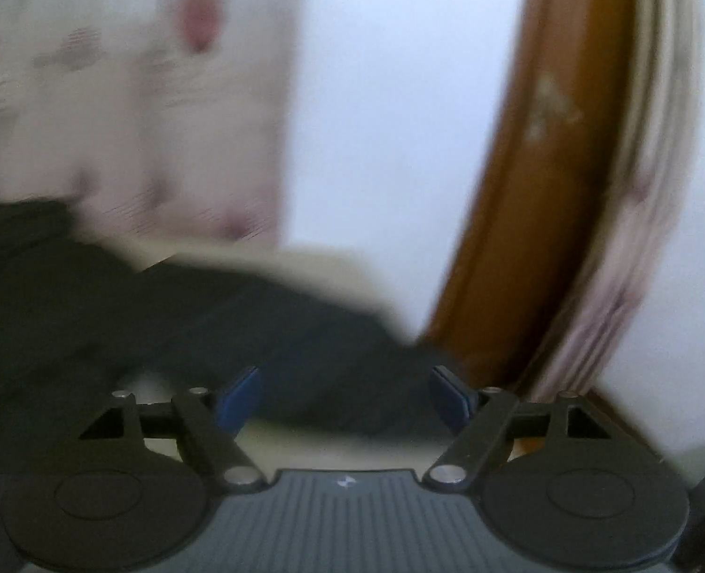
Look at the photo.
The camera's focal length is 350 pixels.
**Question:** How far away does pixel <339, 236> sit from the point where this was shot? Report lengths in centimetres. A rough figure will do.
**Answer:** 73 cm

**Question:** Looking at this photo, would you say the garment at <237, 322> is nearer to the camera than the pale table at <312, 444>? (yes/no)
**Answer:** no

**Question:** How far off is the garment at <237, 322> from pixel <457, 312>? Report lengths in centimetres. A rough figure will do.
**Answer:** 76 cm

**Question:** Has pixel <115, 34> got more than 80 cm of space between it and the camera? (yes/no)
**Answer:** no

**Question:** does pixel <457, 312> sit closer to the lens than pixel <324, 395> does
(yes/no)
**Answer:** no

